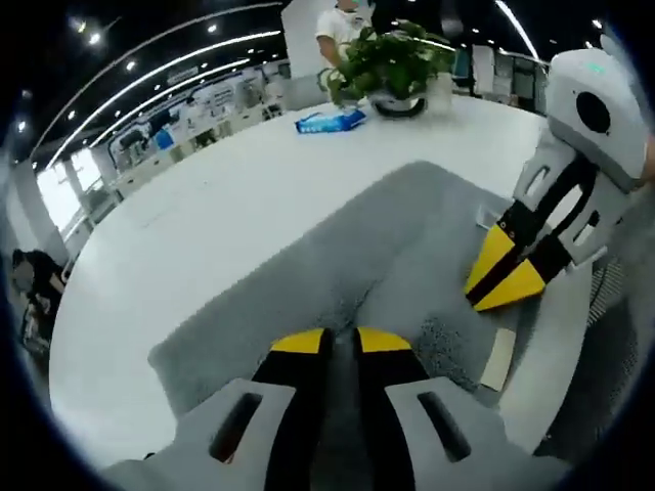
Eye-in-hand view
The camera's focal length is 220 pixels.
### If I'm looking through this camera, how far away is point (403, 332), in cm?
11.6 cm, roughly.

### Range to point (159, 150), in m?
About 2.087 m.

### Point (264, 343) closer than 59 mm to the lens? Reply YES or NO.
NO

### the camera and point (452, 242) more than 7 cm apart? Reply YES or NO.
YES

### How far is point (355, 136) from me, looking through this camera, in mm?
Roughly 427 mm.

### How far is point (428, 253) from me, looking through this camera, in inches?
Close to 6.1 in.

